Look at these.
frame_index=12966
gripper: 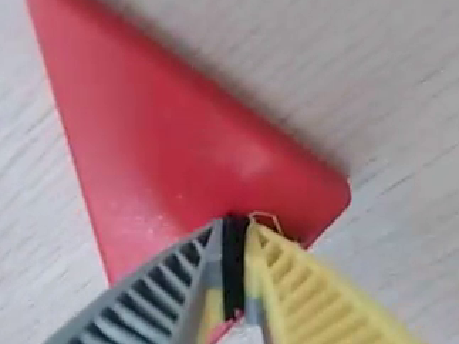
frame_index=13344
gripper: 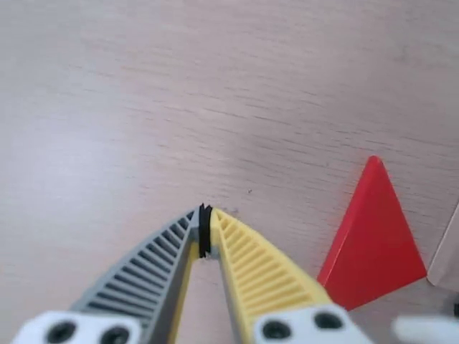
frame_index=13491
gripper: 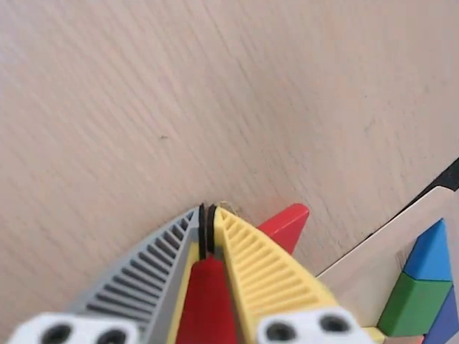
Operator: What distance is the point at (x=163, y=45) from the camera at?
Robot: Looks like 10.4 centimetres.
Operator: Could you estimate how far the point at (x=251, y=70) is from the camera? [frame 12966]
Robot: Roughly 11.8 centimetres.
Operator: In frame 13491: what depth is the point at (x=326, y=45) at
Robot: 13.0 centimetres, roughly.
